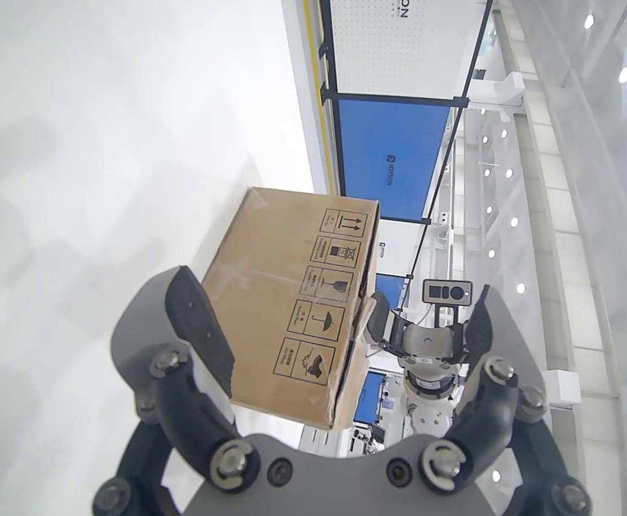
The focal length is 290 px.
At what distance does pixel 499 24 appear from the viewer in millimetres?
5944

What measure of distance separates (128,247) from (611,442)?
6830 mm

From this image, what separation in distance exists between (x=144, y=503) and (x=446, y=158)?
2.93 meters

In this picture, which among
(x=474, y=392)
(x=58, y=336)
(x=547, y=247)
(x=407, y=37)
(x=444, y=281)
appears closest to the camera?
(x=474, y=392)

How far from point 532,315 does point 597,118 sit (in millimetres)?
3896

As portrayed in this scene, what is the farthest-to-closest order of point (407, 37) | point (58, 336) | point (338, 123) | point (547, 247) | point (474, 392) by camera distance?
point (547, 247)
point (338, 123)
point (407, 37)
point (58, 336)
point (474, 392)

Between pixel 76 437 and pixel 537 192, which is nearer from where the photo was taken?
pixel 76 437

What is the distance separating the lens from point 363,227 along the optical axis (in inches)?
11.76

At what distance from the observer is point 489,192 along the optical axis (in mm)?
6563

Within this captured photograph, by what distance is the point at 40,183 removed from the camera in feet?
0.52

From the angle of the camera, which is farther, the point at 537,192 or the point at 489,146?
the point at 489,146

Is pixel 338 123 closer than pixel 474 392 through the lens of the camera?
No

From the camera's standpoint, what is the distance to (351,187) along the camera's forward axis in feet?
10.51

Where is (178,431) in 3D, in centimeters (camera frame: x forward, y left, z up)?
(6.8, 3.3, -4.2)

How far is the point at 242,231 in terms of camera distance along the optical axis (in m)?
0.32

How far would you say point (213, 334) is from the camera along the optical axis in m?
0.11

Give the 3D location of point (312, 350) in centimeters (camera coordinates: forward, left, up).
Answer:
(23.4, 0.1, -7.8)

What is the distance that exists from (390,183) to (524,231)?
15.098 feet

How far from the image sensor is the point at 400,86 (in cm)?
218.8

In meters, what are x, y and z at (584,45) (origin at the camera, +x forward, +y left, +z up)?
(4.560, -5.035, 4.043)

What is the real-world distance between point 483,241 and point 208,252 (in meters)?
7.49

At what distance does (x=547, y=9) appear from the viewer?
5312mm

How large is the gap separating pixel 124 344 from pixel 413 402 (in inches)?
15.35
